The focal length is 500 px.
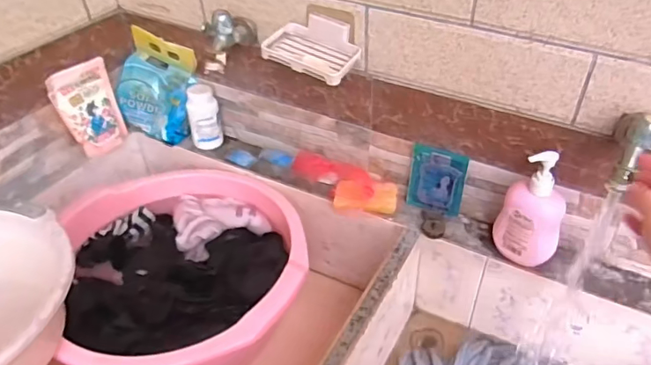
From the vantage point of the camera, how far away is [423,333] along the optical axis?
34.34 inches

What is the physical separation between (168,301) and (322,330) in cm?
27.8

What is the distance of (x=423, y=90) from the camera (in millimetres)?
732

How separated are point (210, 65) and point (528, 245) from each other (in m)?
0.549

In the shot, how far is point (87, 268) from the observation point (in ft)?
2.713

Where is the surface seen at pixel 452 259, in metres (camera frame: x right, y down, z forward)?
(0.207, 0.127, 0.795)

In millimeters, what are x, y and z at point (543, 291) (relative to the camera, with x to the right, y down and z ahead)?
(334, 167, 734)

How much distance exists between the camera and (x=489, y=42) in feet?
2.086

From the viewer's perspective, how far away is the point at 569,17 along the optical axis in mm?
569

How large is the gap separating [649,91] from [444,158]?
0.297 metres

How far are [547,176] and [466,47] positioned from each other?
0.676 feet

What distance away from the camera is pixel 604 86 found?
1.941 feet

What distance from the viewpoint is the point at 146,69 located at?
0.989m

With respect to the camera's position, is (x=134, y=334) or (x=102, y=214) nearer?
(x=134, y=334)

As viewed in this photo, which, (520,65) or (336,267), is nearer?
(520,65)

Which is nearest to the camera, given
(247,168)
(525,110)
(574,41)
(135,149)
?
(574,41)

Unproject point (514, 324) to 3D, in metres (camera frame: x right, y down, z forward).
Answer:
(0.316, 0.237, 0.805)

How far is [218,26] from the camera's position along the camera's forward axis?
2.537 feet

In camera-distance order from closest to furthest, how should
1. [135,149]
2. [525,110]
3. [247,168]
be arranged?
[525,110], [247,168], [135,149]

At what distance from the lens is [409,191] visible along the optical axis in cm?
84.5

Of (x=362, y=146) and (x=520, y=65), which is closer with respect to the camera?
(x=520, y=65)

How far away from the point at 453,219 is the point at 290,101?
34.9 cm

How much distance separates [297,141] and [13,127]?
466 mm
